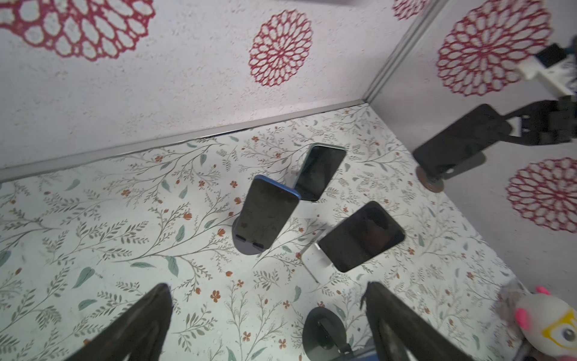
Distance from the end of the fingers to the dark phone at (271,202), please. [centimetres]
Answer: ~19.8 cm
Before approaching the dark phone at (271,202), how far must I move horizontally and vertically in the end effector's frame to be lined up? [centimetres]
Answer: 0.3 cm right / 7.1 cm down
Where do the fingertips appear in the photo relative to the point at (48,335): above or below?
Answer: above
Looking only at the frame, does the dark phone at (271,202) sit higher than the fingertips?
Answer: yes
